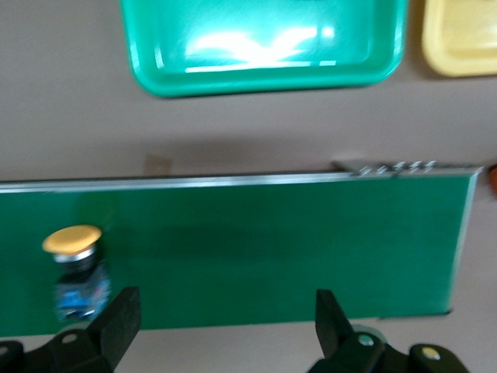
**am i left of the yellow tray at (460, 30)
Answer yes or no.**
Yes

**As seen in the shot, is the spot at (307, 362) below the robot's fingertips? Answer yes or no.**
Yes.

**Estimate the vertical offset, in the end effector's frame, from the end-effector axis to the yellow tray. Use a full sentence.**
Relative to where the jaws point in the wrist view, the yellow tray is 0.198 meters up.

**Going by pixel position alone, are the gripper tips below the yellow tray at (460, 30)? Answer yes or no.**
Yes.

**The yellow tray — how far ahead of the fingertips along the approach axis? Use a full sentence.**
The along-axis distance from the fingertips to the yellow tray works out to 0.152 meters.

